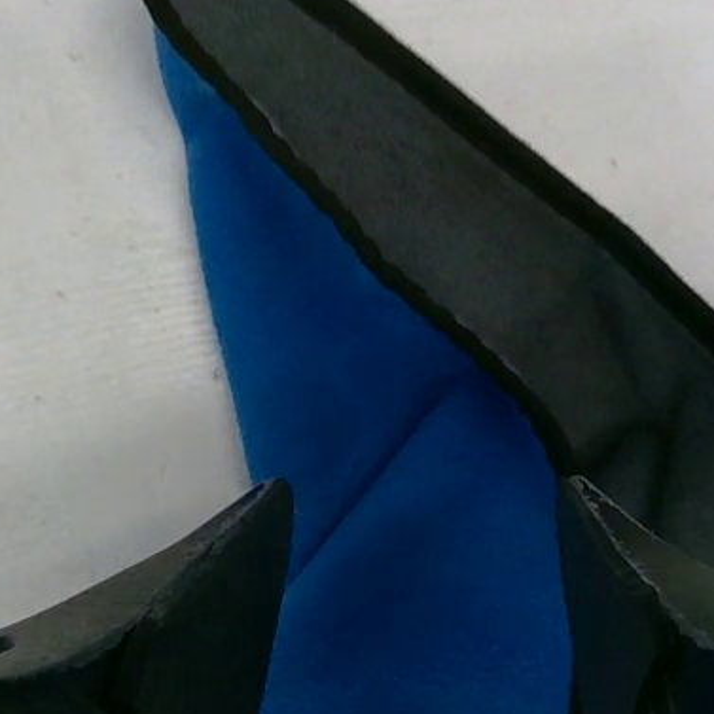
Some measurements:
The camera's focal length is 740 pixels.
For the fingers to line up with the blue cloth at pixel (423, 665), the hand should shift 3 millimeters to the left.
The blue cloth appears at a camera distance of 182 millimeters.
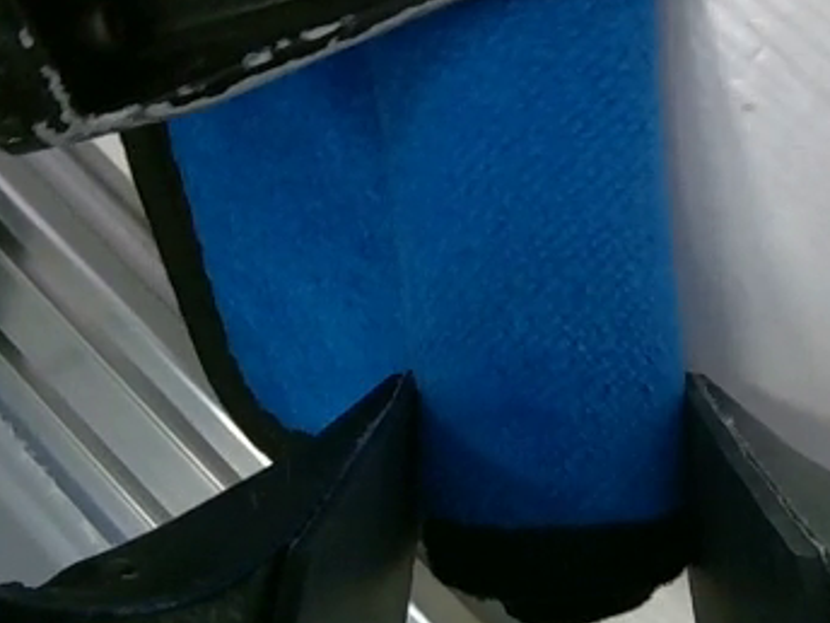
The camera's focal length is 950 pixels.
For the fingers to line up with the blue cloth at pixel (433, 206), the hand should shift 16 millimeters to the left.
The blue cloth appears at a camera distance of 134 millimeters.
